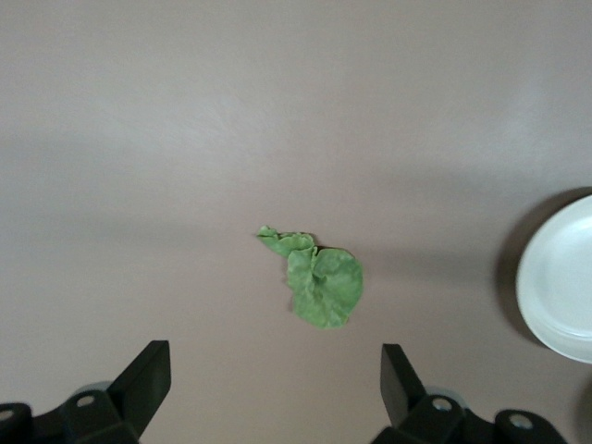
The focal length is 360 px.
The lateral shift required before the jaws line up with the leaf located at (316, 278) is 3 cm to the right.
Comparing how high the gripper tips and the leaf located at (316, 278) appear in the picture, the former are lower.
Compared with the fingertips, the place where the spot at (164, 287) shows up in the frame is higher.
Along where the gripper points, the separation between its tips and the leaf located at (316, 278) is 26 cm.
